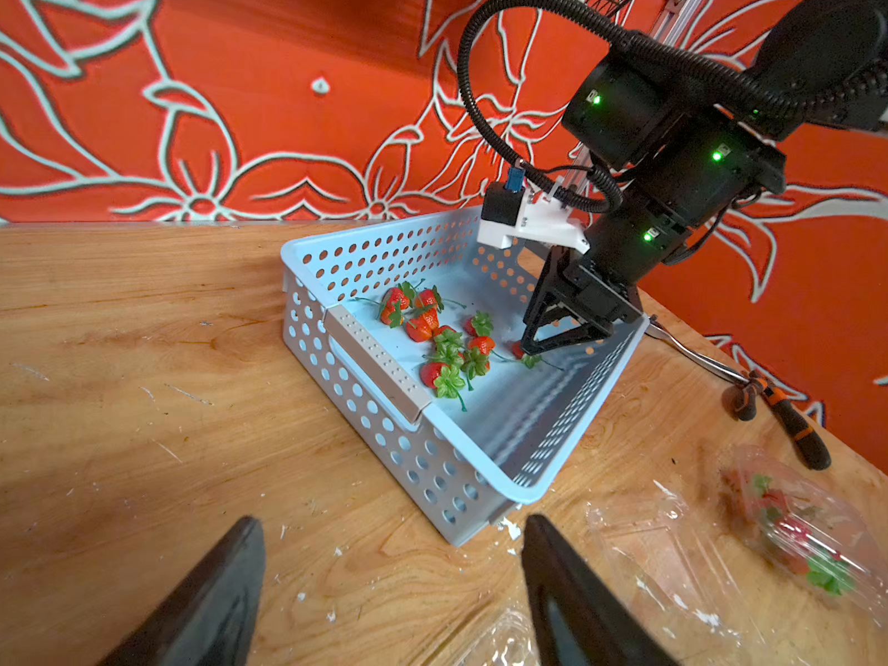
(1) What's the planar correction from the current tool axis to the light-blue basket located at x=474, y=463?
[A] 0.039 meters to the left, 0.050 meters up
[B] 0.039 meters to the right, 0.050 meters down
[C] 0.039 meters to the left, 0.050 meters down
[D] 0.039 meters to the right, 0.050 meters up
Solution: [B]
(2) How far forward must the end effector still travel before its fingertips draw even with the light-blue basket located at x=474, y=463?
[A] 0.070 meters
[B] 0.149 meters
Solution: [A]
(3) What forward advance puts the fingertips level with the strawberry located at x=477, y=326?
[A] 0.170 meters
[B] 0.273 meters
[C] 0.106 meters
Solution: [B]
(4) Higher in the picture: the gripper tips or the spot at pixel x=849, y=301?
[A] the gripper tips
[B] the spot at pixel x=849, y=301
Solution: [B]
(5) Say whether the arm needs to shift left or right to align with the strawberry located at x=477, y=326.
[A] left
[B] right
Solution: [B]
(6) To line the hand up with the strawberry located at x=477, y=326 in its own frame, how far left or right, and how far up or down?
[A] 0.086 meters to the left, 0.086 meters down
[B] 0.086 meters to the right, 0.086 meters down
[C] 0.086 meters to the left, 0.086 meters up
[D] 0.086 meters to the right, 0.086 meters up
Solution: [B]
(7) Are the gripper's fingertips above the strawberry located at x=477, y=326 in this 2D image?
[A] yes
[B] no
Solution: [B]
